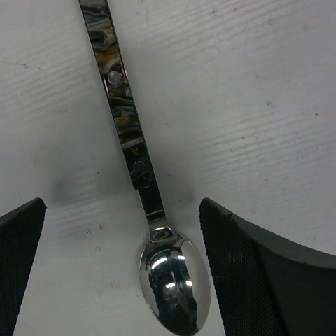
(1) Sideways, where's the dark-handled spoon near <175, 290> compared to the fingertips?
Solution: Right 0.033 meters.
